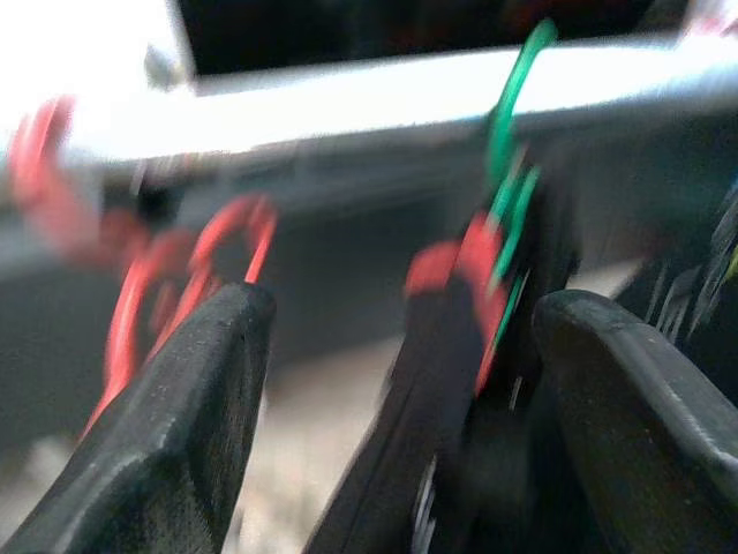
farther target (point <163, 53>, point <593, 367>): Point <163, 53>.
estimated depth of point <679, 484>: 6 cm.
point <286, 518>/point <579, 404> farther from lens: Point <286, 518>.
